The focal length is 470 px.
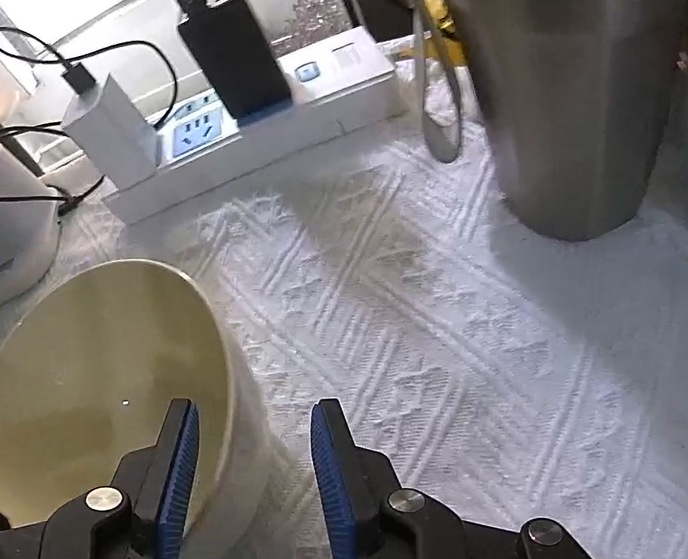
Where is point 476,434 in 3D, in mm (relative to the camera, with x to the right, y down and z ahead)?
(47, 51, 149)

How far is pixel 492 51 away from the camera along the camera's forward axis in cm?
12.7

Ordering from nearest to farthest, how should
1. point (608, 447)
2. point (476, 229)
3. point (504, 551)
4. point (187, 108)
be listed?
1. point (504, 551)
2. point (608, 447)
3. point (476, 229)
4. point (187, 108)

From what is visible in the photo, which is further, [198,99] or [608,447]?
[198,99]

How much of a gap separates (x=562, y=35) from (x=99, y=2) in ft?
6.211

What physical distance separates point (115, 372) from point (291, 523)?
0.287 feet

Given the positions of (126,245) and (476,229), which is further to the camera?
(126,245)

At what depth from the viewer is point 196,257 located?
232mm

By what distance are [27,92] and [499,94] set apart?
6.271 ft

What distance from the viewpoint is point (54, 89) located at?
1397 mm

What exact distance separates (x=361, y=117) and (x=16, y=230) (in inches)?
9.69

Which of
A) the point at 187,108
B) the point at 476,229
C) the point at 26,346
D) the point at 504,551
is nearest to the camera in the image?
the point at 504,551

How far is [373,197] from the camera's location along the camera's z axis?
8.66 inches

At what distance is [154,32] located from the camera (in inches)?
56.49

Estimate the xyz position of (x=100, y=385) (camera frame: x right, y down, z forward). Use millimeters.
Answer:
(-92, 41, 160)

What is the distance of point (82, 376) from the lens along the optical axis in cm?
15.9

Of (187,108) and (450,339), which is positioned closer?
(450,339)

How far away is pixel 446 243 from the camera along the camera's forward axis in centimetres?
19.4

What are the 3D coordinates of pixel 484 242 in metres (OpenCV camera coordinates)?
(0.059, -0.015, 0.189)

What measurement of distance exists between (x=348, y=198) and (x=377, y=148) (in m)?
0.035

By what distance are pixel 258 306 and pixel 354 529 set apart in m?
0.142

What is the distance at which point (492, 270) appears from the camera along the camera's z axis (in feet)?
0.595

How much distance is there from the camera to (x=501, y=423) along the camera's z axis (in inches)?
5.87
